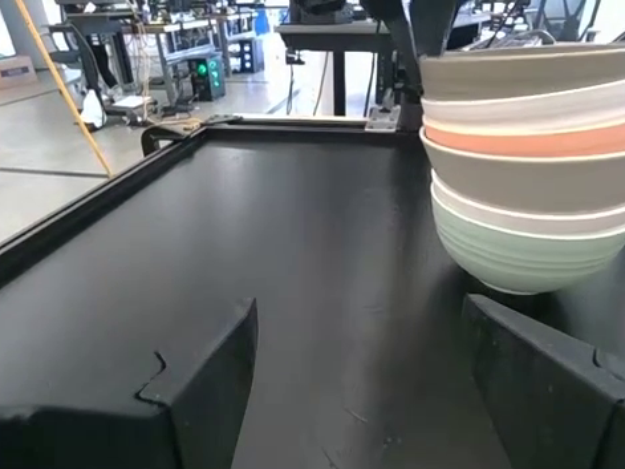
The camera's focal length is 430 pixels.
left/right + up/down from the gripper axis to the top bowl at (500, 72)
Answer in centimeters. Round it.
9 right, then 6 up

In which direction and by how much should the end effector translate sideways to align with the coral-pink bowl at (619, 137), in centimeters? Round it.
16 right

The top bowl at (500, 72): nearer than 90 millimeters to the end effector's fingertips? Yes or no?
No.

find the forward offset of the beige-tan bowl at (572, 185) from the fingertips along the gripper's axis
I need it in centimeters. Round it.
15

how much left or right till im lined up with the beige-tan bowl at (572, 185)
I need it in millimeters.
133 right

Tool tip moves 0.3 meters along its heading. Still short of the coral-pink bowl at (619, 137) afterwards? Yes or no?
No.

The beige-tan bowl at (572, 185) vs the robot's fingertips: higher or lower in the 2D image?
Higher.

